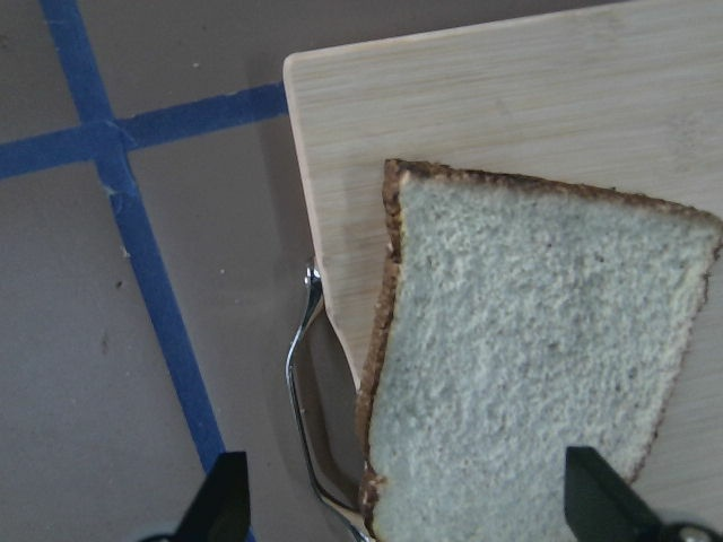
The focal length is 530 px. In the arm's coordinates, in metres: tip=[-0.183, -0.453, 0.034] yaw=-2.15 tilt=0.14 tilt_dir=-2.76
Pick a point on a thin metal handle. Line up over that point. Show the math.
Thin metal handle: at (292, 372)
Where the gripper would land: (398, 448)
Error right in the image ≈ -0.033 m
Error up in the image ≈ 0.016 m
Image right, in the arm's axes = (cos(yaw), sin(yaw)) = (cos(-2.15), sin(-2.15)) = (-0.547, -0.837)
Image up, in the arm's axes = (-sin(yaw), cos(yaw)) = (0.837, -0.547)
Move = error right · image right + error up · image up = -0.033 · (-0.547, -0.837) + 0.016 · (0.837, -0.547) = (0.031, 0.019) m
New position = tip + move = (-0.183, -0.453) + (0.031, 0.019) = (-0.152, -0.434) m
Length of the move = √(0.031² + 0.019²) = 0.036 m
Lined up before the move (within 0.02 m)? 0.036 ≥ 0.02, so no
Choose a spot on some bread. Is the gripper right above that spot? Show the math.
Bread: at (531, 361)
Where the gripper would land: (398, 448)
Error right in the image ≈ 0.042 m
Error up in the image ≈ 0.027 m
Image right, in the arm's axes = (cos(yaw), sin(yaw)) = (cos(-2.15), sin(-2.15)) = (-0.547, -0.837)
Image up, in the arm's axes = (-sin(yaw), cos(yaw)) = (0.837, -0.547)
Move = error right · image right + error up · image up = 0.042 · (-0.547, -0.837) + 0.027 · (0.837, -0.547) = (0.000, -0.050) m
New position = tip + move = (-0.183, -0.453) + (0.000, -0.050) = (-0.183, -0.503) m
Length of the move = √(0.000² + (-0.050)²) = 0.050 m
Lined up (within 0.02 m)? 0.050 ≥ 0.02, so no
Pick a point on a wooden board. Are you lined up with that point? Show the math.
Wooden board: at (508, 113)
Where the gripper would land: (398, 448)
Error right in the image ≈ 0.039 m
Error up in the image ≈ 0.103 m
Image right, in the arm's axes = (cos(yaw), sin(yaw)) = (cos(-2.15), sin(-2.15)) = (-0.547, -0.837)
Image up, in the arm's axes = (-sin(yaw), cos(yaw)) = (0.837, -0.547)
Move = error right · image right + error up · image up = 0.039 · (-0.547, -0.837) + 0.103 · (0.837, -0.547) = (0.065, -0.089) m
New position = tip + move = (-0.183, -0.453) + (0.065, -0.089) = (-0.118, -0.542) m
Length of the move = √(0.065² + (-0.089)²) = 0.110 m
Lined up (within 0.02 m)? 0.110 ≥ 0.02, so no
